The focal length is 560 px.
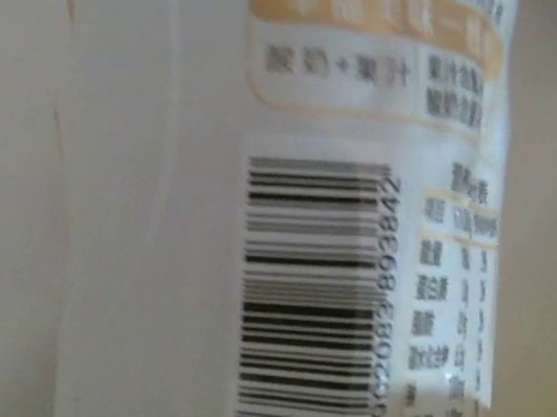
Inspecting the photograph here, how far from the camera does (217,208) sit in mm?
62

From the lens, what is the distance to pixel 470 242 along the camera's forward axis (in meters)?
0.067

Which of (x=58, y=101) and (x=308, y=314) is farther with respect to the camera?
(x=58, y=101)

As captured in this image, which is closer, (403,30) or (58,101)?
(403,30)

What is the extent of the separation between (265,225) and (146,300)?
0.017 metres

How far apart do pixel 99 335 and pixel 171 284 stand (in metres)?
0.011

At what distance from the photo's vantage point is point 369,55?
6.2 cm

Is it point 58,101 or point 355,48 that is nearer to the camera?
point 355,48

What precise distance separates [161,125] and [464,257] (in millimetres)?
39

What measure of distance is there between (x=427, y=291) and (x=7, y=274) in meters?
0.090

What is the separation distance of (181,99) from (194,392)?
0.111ft

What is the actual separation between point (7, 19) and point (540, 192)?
126mm

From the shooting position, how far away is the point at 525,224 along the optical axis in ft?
0.437

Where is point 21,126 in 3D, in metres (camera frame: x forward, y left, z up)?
(0.117, 0.056, 0.018)

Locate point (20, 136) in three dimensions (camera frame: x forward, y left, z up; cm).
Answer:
(11.6, 5.6, 1.6)

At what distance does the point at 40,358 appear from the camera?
11.2 centimetres

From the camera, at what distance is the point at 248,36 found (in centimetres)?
6.5

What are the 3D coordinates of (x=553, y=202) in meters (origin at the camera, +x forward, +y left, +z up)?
(0.135, -0.063, 0.001)

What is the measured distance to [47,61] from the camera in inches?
4.68

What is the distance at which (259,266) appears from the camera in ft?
0.194

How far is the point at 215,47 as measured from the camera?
0.066 m
